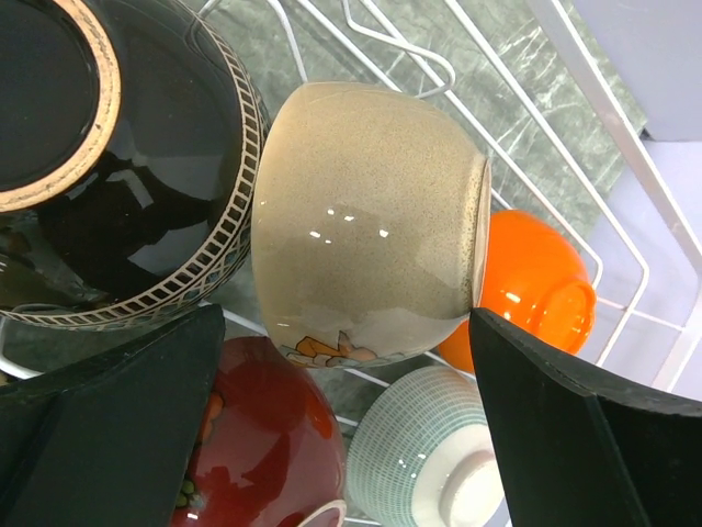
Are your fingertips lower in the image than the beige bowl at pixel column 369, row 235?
Yes.
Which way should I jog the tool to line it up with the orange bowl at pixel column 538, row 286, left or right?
Right.
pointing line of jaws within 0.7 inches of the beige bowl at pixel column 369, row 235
No.
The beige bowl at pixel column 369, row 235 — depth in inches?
4.7 inches.
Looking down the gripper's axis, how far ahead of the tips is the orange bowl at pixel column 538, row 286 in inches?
2.6 inches.
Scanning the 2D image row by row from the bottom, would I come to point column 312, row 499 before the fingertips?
Yes.
